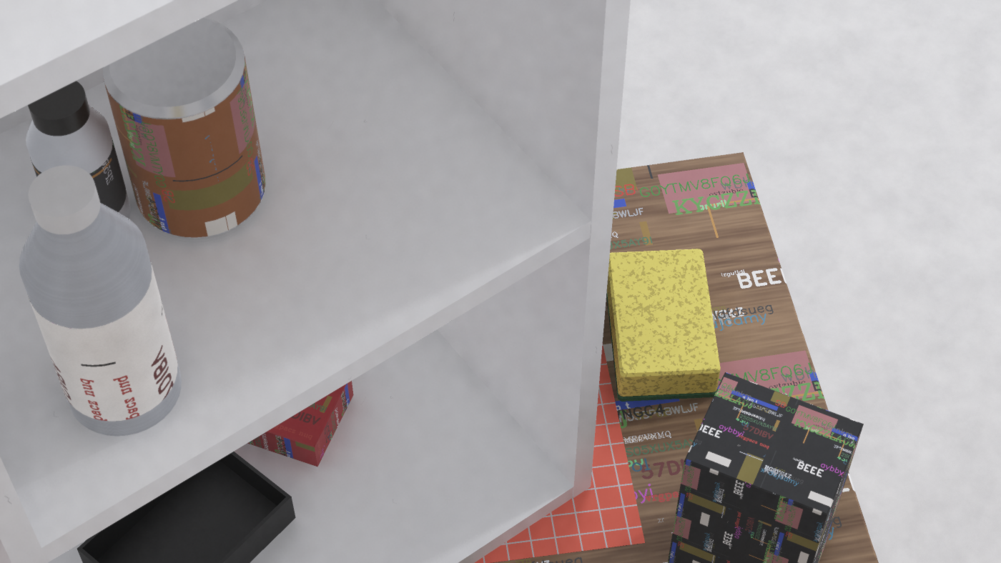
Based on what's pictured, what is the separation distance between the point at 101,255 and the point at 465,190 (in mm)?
259

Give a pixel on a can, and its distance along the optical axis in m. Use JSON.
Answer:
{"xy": [189, 131], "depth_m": 0.924}

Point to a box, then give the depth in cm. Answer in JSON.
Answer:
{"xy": [761, 479], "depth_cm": 108.7}

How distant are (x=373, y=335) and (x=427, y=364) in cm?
35.6

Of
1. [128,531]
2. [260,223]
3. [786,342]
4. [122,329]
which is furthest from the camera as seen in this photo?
[786,342]

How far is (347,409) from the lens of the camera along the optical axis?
1294mm

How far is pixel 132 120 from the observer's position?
923 millimetres

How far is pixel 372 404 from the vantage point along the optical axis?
129.6 centimetres

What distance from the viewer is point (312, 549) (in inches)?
48.33

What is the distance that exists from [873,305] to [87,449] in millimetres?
1700

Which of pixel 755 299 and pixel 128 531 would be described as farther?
pixel 755 299

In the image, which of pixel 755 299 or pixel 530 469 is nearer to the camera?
pixel 530 469

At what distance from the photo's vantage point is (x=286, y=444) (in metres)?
1.255

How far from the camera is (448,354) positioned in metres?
1.322

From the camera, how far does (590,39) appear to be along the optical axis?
90.0cm

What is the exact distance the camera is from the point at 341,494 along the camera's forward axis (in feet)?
4.111

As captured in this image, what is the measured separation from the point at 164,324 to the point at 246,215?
0.124 meters

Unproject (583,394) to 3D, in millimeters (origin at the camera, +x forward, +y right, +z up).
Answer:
(1160, 54, -74)

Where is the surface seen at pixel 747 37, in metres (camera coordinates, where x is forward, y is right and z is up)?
(2.753, 0.381, 0.377)
